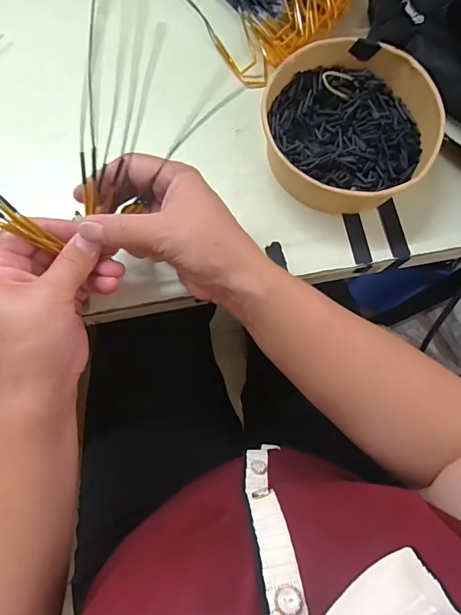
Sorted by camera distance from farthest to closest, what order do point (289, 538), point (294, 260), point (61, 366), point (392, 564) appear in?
point (294, 260) > point (61, 366) > point (289, 538) > point (392, 564)

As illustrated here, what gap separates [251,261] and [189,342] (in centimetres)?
32.8

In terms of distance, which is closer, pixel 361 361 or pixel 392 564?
pixel 392 564

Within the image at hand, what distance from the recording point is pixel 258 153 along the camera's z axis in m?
0.361

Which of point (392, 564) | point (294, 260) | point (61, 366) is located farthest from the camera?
point (294, 260)

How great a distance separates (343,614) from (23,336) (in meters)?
0.219

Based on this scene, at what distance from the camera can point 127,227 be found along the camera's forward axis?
0.262m

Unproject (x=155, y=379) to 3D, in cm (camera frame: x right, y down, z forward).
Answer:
(-10.5, 10.1, 56.5)

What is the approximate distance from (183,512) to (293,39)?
0.416 metres

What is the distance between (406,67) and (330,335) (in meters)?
0.244

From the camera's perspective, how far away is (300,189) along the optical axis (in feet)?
1.152

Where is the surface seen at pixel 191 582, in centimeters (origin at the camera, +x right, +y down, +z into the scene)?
(-2.0, 13.9, 20.4)

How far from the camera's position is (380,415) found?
0.280 meters

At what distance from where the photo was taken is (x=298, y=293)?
0.896ft

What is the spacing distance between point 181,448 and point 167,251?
37.6 cm

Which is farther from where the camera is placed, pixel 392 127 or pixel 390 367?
pixel 392 127

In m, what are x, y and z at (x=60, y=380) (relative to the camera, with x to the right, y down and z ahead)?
(-0.112, 0.048, 0.267)

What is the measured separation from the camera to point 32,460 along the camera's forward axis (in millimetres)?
253

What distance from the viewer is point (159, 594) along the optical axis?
0.204 m

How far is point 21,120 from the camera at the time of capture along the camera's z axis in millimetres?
371

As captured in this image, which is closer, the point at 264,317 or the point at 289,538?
the point at 289,538

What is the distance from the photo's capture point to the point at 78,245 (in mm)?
276

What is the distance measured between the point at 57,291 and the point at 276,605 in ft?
0.689
